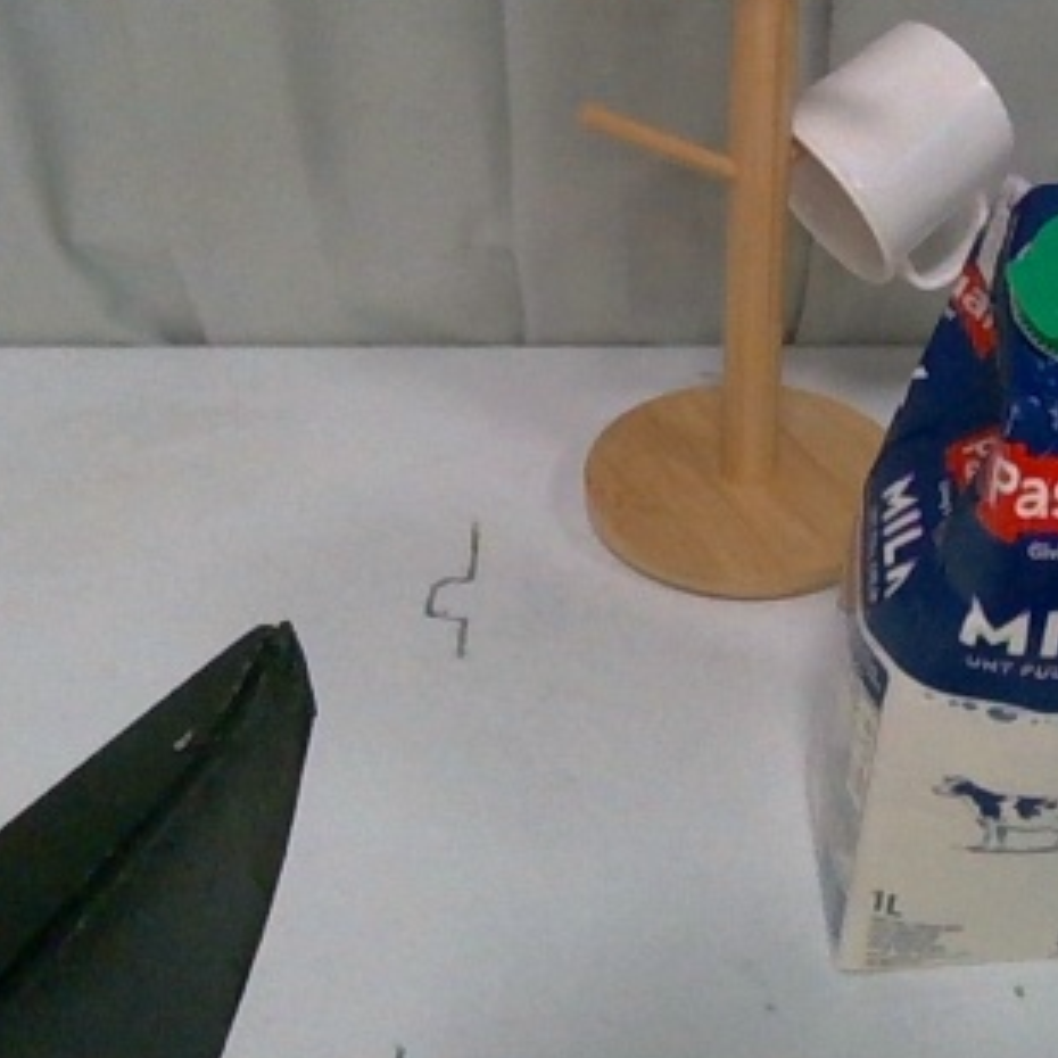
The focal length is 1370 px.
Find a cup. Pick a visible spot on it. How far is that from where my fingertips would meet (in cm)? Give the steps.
Where the fingertips would meet: at (835, 638), depth ≈ 10.2 cm
Cup: at (902, 134), depth ≈ 45.6 cm
Ahead = object depth - fingertip depth = 45.6 - 10.2 = 35.4 cm
Right of the fingertips ≈ 5.4 cm
Down from the fingertips ≈ -9.4 cm
Distance = √(ahead² + right² + down²) = √(35.4² + 5.4² + (-9.4)²) = 37.0 cm
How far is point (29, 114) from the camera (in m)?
0.539
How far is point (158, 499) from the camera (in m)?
0.534
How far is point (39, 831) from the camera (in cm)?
7.6
